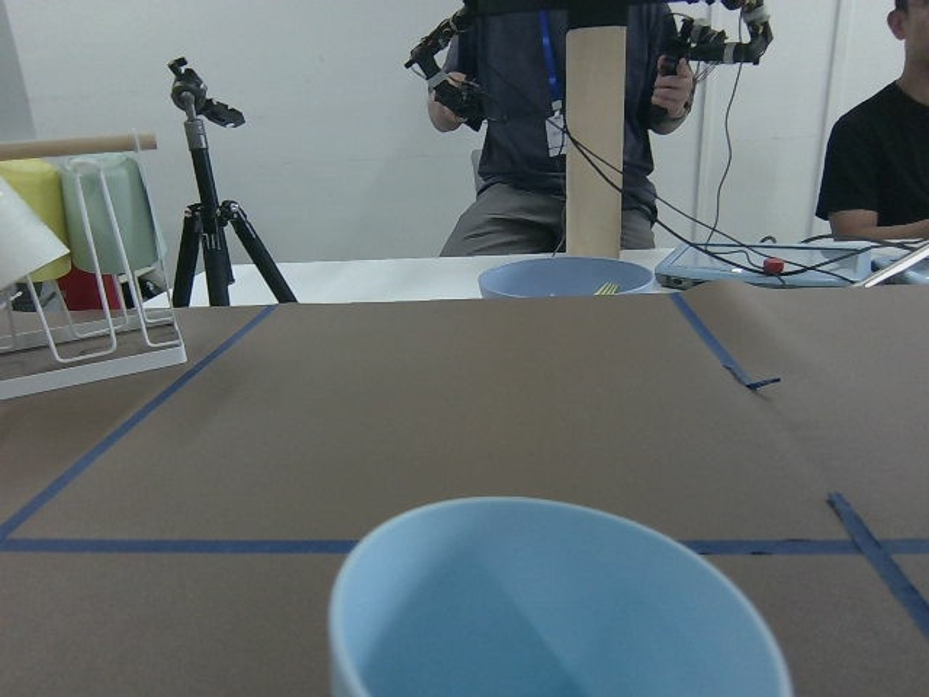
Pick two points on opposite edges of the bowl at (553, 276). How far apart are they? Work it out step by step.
Physical span ≈ 19.7 cm
Edge pixels: (479, 278), (652, 273)
Apparent span = sqrt((652 - 479)^2 + (278 - 273)^2) = 173 px
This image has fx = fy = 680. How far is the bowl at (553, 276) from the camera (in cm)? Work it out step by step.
Depth = focal length * physical span / apparent span = 680 * 19.7 / 173 = 77.4 cm
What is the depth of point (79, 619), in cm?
27.0
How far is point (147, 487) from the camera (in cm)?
36.6
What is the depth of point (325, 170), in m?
2.469
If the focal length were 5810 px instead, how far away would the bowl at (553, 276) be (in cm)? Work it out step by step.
Depth = focal length * physical span / apparent span = 5810 * 19.7 / 173 = 661.6 cm
